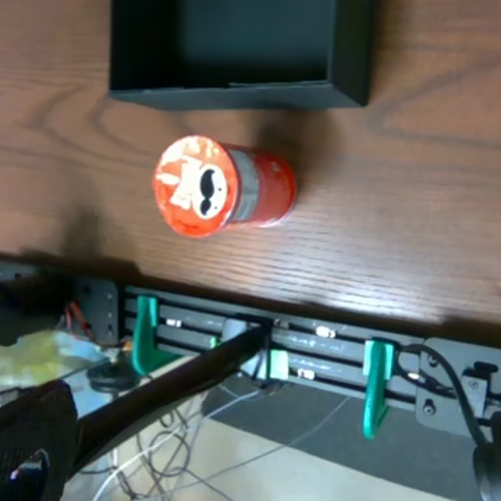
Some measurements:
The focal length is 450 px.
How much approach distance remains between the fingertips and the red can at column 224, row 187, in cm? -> Along where the gripper points, the separation between its tips and the red can at column 224, row 187 is 22.5 centimeters.
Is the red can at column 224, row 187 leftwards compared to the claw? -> yes
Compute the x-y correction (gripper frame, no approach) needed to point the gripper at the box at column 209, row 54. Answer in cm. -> The sideways and vertical offset from the gripper's axis to the box at column 209, row 54 is 7.3 centimeters to the left and 6.1 centimeters up.
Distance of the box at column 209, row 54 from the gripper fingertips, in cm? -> The box at column 209, row 54 lies roughly 38.8 centimeters from the fingertips.
